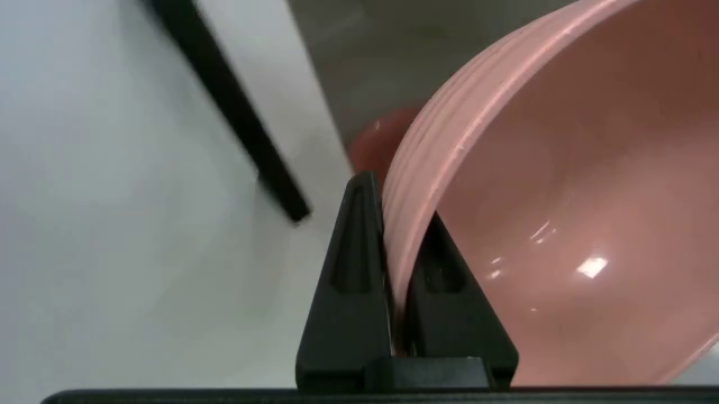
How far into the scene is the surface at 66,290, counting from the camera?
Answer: Approximately 11.9 centimetres.
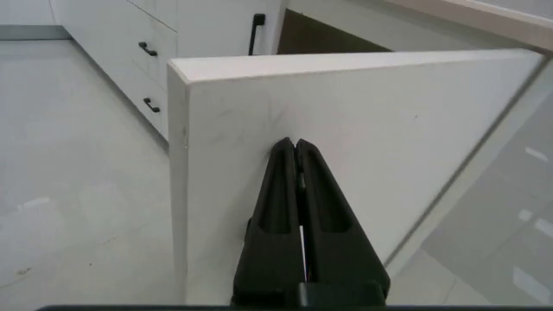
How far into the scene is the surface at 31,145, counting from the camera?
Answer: Approximately 113.1 centimetres.
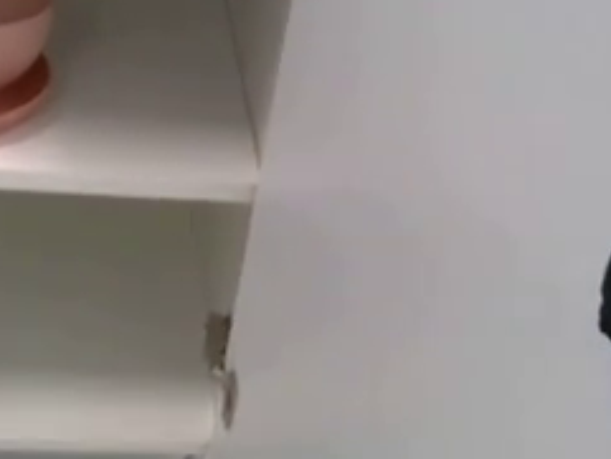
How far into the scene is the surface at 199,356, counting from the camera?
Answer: Approximately 80.0 centimetres.
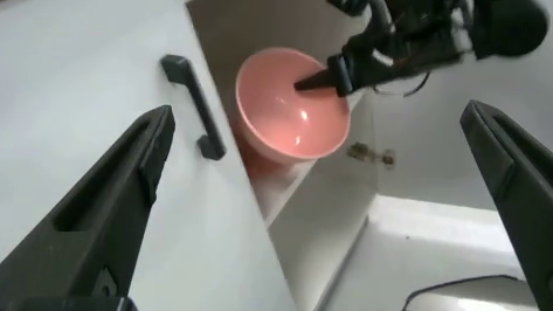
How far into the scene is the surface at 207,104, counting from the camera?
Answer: Approximately 30.9 centimetres.
